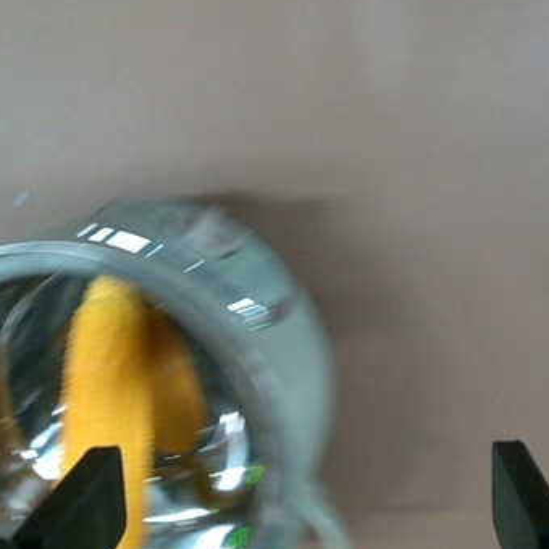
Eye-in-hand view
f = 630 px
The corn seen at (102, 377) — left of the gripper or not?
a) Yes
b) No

a)

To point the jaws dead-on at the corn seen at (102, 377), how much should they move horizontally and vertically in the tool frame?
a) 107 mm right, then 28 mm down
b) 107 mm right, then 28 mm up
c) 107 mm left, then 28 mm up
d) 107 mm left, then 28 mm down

d)

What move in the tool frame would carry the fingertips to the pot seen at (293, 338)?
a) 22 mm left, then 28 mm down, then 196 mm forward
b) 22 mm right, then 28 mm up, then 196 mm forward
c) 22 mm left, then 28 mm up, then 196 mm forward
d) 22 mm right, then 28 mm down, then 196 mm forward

a)

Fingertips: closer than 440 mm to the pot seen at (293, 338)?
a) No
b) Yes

b)

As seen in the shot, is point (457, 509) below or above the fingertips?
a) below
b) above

a)

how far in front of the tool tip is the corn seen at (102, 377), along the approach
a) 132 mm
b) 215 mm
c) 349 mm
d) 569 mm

a)

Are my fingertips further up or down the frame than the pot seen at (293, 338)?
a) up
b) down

b)

